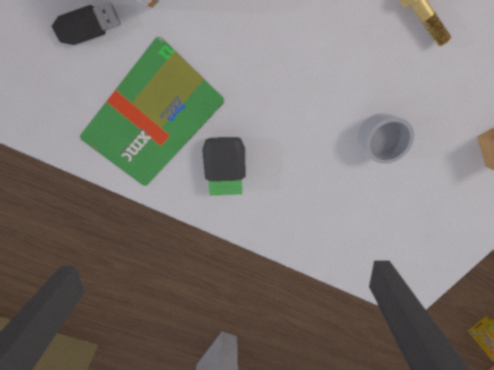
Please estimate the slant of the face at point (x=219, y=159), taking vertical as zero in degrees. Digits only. 90
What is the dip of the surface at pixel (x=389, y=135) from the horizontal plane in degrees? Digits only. 0
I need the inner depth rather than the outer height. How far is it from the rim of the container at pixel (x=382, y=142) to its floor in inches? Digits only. 0.5
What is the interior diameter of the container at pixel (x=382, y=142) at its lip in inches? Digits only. 1.0
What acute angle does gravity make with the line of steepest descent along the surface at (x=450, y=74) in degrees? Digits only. 90
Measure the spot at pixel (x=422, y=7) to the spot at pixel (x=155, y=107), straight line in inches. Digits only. 6.5
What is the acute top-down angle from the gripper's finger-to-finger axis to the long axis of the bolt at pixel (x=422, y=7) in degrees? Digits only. 44
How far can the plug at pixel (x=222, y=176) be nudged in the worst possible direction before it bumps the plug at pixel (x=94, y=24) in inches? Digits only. 3.1
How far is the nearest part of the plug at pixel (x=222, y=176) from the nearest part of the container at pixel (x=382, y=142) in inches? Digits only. 3.1
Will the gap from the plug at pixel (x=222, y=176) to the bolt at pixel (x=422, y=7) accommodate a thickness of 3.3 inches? yep
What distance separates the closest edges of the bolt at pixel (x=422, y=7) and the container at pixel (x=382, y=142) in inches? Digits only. 1.8
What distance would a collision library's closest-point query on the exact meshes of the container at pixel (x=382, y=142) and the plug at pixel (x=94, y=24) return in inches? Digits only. 6.3
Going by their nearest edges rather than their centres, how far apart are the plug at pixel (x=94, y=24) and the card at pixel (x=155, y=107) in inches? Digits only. 0.7
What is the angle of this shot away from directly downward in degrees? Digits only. 26
